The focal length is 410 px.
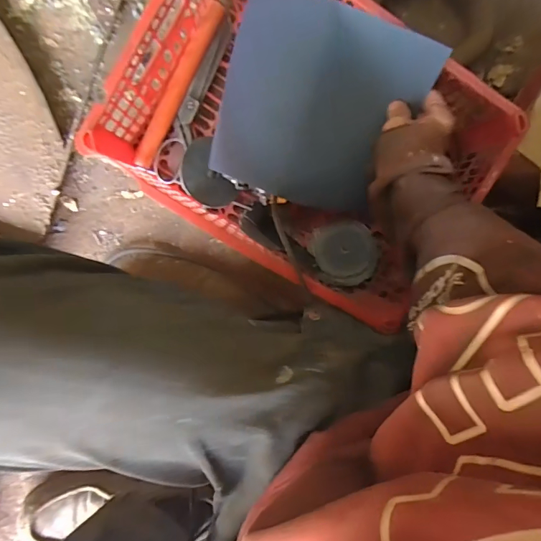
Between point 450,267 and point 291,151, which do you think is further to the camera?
point 291,151

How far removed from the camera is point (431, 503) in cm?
15.8

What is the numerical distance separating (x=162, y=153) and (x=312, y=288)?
28.1cm

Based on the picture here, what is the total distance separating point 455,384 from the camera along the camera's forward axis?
0.212 metres

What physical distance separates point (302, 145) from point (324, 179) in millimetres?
52

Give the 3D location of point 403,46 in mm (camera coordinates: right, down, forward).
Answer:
(147, -248, 462)

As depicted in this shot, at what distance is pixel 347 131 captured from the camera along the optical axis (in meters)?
0.512

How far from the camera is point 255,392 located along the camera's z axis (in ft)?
0.894

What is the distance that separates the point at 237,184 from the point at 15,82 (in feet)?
1.027

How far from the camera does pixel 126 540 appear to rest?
17.79 inches

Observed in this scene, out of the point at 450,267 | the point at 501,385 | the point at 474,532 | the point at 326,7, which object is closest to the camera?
the point at 474,532

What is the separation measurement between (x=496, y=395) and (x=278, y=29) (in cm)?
46.2

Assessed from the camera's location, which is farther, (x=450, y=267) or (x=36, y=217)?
(x=36, y=217)

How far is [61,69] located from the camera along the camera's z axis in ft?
1.849

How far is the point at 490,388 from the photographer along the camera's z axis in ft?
0.639

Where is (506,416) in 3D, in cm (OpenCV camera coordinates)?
(11.0, 6.8, 19.0)

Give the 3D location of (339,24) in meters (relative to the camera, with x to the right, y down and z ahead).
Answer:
(0.079, -0.283, 0.481)

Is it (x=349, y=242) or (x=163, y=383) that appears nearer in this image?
(x=163, y=383)

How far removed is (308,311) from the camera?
1.742ft

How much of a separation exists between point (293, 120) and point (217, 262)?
0.751 feet

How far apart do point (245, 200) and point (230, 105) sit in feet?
0.450

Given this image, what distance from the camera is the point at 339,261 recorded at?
60.0 cm

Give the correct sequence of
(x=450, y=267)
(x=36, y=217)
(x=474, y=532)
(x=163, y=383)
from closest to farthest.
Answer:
(x=474, y=532) < (x=163, y=383) < (x=450, y=267) < (x=36, y=217)
